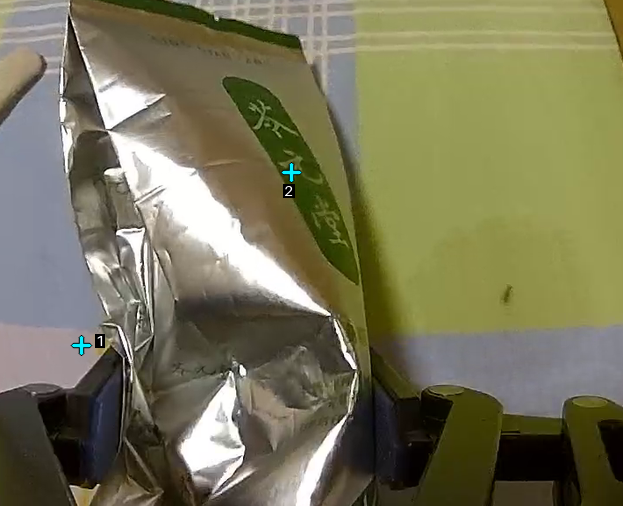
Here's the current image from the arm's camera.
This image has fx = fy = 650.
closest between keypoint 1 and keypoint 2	keypoint 2
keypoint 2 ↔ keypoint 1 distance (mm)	98
